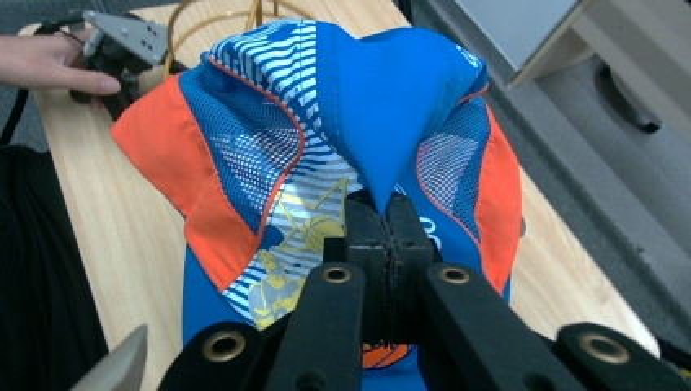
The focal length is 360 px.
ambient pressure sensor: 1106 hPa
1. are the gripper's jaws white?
no, they're black
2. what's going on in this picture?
a black gripper is pinching a blue and orange piece of fabric with mesh panels on a light wooden table, while someone's hand holds a device off to the side.
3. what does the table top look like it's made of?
light wood or wood laminate
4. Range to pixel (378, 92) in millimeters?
123 millimeters
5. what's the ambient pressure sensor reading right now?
the ambient pressure sensor reads 1106 hPa.
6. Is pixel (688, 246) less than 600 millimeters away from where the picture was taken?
No
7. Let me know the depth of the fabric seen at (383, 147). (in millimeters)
113 millimeters
